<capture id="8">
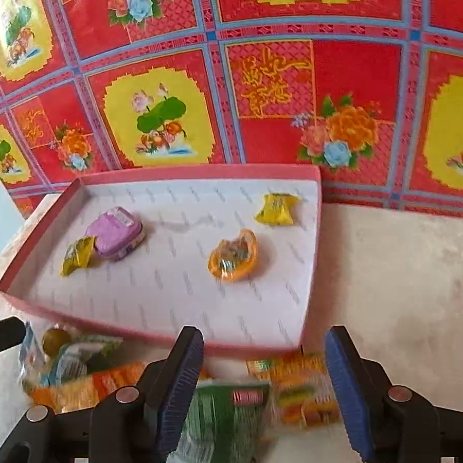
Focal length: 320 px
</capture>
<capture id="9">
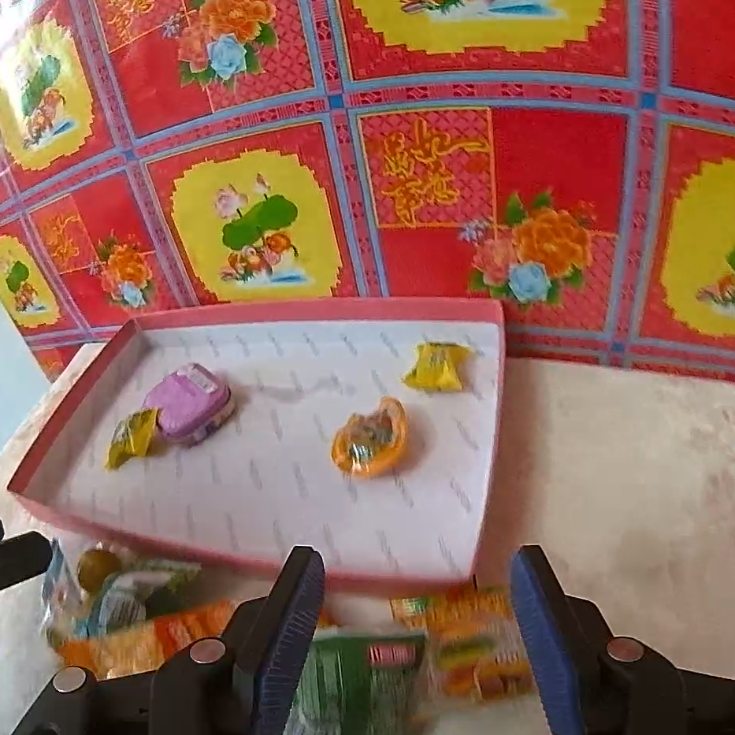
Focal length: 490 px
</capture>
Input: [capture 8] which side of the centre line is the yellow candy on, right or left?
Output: left
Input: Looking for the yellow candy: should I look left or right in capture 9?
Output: left
